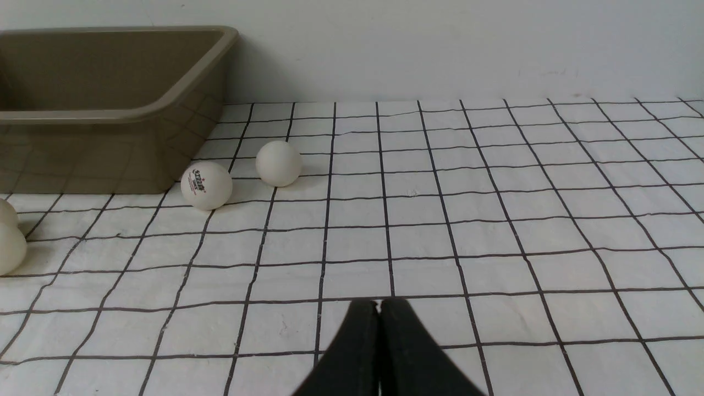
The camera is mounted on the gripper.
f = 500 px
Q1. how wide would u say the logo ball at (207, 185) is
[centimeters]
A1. It measures about 4.0 cm.

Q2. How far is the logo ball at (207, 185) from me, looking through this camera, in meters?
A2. I'd say 0.398 m.

